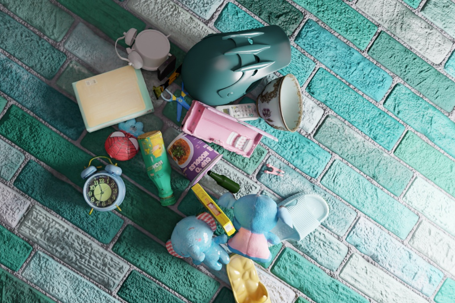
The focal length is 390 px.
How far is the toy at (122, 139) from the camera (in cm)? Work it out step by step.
Edges: (126, 120), (126, 160)
Real size ≈ 11.2 cm
Size in pixels = 160 − 120 = 40 px
Distance = focal length × real size ÷ size in pixels = 390 × 11.2 ÷ 40 = 109.2 cm
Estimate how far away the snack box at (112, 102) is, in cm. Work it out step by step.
Edges: (79, 108), (146, 86)
Real size ≈ 19.7 cm
Size in pixels = √((146 − 79)² + (108 − 86)²) = 71 px
Distance = focal length × real size ÷ size in pixels = 390 × 19.7 ÷ 71 = 108.2 cm
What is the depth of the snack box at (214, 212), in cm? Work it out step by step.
Edges: (194, 185), (233, 233)
Real size ≈ 17.0 cm
Size in pixels = √((233 − 194)² + (233 − 185)²) = 62 px
Distance = focal length × real size ÷ size in pixels = 390 × 17.0 ÷ 62 = 106.9 cm
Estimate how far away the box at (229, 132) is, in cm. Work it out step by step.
Edges: (190, 104), (277, 141)
Real size ≈ 25.1 cm
Size in pixels = √((277 − 190)² + (141 − 104)²) = 95 px
Distance = focal length × real size ÷ size in pixels = 390 × 25.1 ÷ 95 = 103.0 cm
